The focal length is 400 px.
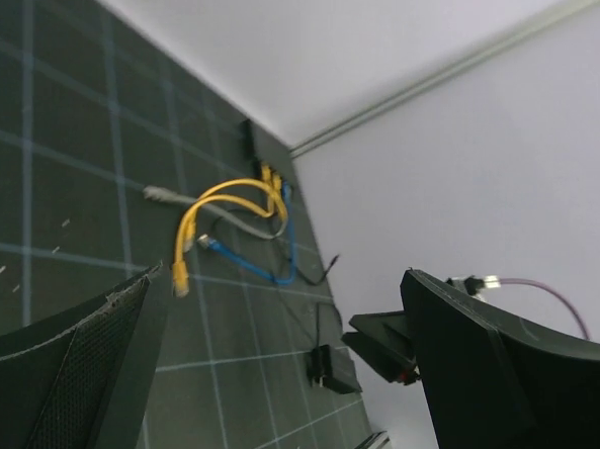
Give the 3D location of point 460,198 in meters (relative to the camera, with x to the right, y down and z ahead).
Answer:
(0.356, -0.057, 0.883)

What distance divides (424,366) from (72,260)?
0.341 metres

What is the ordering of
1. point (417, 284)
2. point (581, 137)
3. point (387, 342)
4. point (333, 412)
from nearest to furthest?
point (417, 284) < point (387, 342) < point (333, 412) < point (581, 137)

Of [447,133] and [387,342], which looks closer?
[387,342]

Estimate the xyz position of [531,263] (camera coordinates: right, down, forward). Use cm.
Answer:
(46.5, 7.8, 79.5)

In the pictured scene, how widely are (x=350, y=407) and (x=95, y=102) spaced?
66.3cm

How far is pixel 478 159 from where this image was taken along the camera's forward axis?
88.2 cm

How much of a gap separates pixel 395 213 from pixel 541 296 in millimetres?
342

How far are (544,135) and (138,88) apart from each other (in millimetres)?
788

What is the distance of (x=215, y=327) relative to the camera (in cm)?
50.0

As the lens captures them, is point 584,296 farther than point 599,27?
No

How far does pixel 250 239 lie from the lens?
2.203 ft

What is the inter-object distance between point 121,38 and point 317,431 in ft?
2.161

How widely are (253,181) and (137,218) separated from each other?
305 mm

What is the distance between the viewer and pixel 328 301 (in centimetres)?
86.5

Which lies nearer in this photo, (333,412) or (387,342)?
(387,342)

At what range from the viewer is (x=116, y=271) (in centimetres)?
39.9

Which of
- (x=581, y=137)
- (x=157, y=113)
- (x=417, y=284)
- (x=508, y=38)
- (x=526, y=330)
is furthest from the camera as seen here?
(x=508, y=38)

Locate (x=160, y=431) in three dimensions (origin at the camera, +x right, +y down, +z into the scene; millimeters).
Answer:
(-132, 195, 368)

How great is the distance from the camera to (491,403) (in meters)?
0.085

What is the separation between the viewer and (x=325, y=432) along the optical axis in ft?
2.070

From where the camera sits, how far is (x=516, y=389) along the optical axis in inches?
2.99

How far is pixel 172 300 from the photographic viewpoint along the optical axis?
17.77 inches
